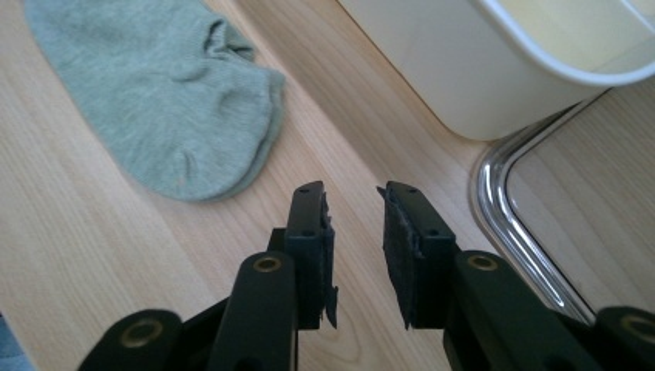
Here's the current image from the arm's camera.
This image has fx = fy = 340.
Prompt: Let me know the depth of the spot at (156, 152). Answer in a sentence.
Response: The depth is 6.1 inches.

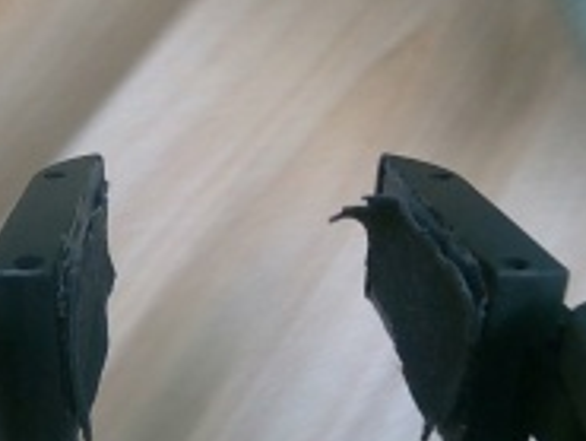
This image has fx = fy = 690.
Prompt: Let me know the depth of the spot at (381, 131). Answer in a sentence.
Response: The depth is 7.0 inches.

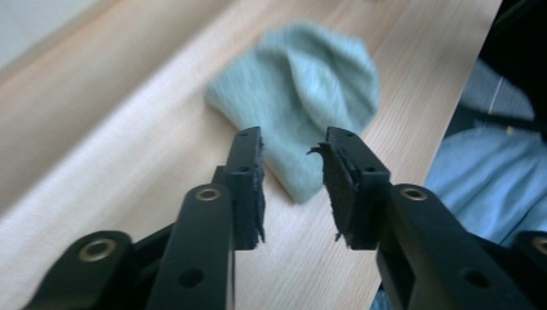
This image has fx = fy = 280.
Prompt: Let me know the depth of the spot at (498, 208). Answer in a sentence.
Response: The depth is 9.9 inches.

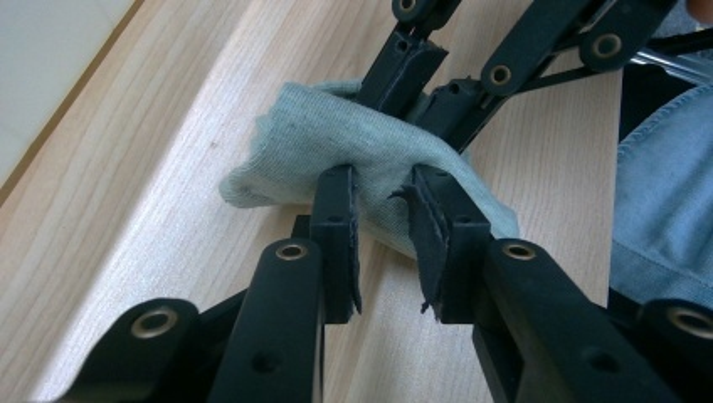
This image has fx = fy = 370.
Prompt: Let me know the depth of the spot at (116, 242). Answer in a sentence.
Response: The depth is 5.0 inches.

